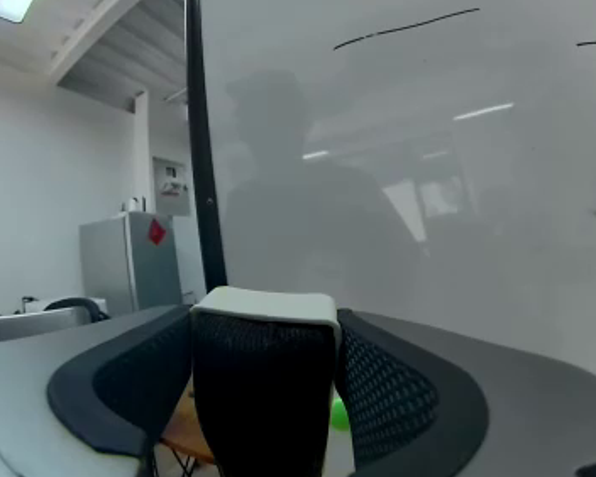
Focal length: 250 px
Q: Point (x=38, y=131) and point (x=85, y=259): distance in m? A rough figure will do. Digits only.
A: 1.3
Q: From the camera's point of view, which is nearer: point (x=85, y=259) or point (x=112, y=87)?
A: point (x=85, y=259)
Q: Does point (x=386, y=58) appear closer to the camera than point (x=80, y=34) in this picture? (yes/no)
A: yes
